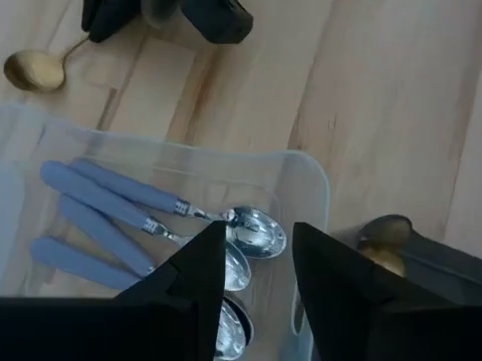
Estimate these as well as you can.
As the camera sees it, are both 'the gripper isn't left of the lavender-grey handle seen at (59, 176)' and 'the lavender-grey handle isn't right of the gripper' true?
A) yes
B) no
A) yes

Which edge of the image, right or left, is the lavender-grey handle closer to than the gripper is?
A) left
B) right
A) left

